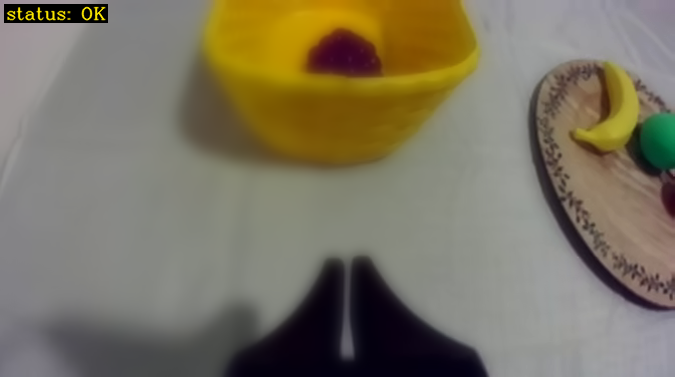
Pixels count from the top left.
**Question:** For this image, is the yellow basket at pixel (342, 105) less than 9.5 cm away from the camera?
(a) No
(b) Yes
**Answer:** (a) No

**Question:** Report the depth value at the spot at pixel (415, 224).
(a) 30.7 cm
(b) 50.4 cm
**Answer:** (a) 30.7 cm

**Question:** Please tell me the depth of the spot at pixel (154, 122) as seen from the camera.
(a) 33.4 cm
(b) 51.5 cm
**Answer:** (a) 33.4 cm

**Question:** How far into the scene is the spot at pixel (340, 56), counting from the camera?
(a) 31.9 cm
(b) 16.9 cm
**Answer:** (a) 31.9 cm

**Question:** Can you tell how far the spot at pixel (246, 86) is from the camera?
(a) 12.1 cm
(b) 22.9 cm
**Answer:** (b) 22.9 cm

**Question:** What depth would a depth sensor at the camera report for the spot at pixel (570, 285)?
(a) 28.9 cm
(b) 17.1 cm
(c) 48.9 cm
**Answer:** (a) 28.9 cm

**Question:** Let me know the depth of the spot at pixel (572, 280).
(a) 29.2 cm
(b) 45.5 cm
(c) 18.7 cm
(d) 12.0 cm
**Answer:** (a) 29.2 cm

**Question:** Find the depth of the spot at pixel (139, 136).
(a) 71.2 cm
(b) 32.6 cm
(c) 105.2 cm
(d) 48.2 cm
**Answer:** (b) 32.6 cm

